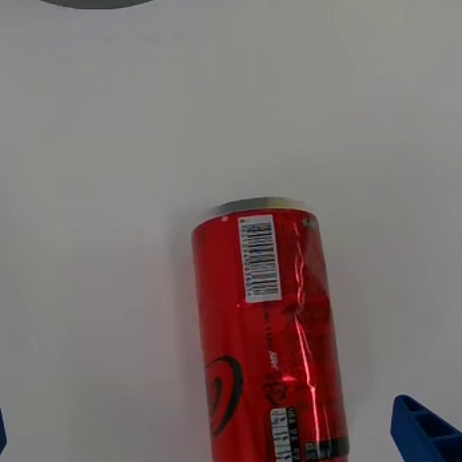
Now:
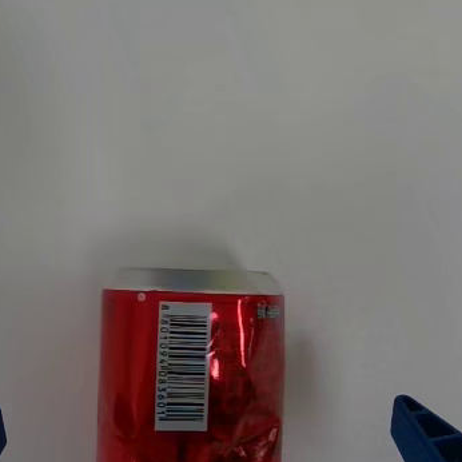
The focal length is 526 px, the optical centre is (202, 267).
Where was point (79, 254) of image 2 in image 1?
[166, 226]
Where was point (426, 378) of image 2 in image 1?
[433, 287]
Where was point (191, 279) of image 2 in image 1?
[256, 203]
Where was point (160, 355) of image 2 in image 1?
[243, 252]
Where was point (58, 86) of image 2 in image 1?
[137, 117]
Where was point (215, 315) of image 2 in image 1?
[276, 222]
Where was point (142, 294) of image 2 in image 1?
[224, 217]
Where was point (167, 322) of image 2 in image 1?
[245, 230]
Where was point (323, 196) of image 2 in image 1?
[333, 168]
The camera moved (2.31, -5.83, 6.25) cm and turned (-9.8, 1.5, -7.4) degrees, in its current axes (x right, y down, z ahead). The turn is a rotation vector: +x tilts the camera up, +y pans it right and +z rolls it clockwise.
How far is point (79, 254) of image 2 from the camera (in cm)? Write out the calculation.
In image 1: (166, 226)
Lens distortion: small
With the camera's turn undone = (166, 226) rotated by (9.8, -1.5, 7.4) degrees = (163, 128)
Disparity in y = 128 − 254 = -126 px
Pixels from centre = 128 − 267 = -139 px
Depth = (focal length × move down − pixels from centre × move ahead) ÷ disparity = (526 × (-5.83) − (-139) × 6.25) ÷ (-126) = (-3066.58 − (-868.75)) ÷ (-126) = -2197.83 ÷ (-126) = 17.4 cm
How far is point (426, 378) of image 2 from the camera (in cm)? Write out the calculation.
In image 1: (433, 287)
Lens distortion: small
With the camera's turn undone = (433, 287) rotated by (9.8, -1.5, 7.4) degrees = (419, 226)
Disparity in y = 226 − 378 = -152 px
Pixels from centre = 226 − 267 = -41 px
Depth = (focal length × move down − pixels from centre × move ahead) ÷ disparity = (526 × (-5.83) − (-41) × 6.25) ÷ (-152) = (-3066.58 − (-256.25)) ÷ (-152) = -2810.33 ÷ (-152) = 18.5 cm
